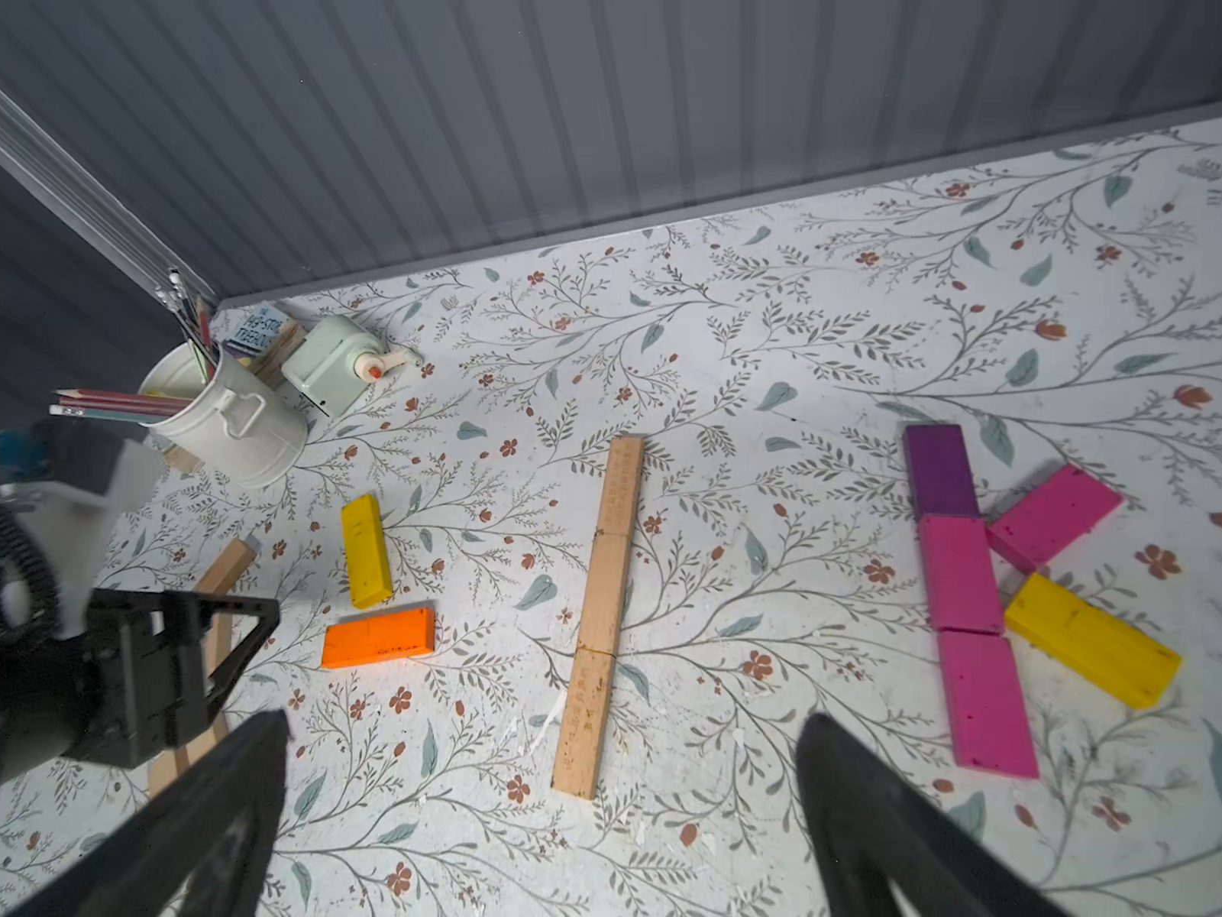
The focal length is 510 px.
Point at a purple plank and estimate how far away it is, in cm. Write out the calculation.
Pixel: (939, 469)
Edge pixels: (932, 424), (947, 516)
Size in the image = √((947 − 932)² + (516 − 424)²) = 93 px
Physical size ≈ 5.7 cm
Distance from the camera = focal length × physical size ÷ size in the image = 510 × 5.7 ÷ 93 = 31.3 cm
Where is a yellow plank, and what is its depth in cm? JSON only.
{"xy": [1093, 639], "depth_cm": 25.6}
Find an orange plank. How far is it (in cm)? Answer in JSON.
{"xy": [377, 637], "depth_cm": 39.1}
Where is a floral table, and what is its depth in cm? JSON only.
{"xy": [825, 318], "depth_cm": 41.2}
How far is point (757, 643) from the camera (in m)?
0.317
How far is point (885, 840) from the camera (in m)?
0.072
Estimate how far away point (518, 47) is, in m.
0.444
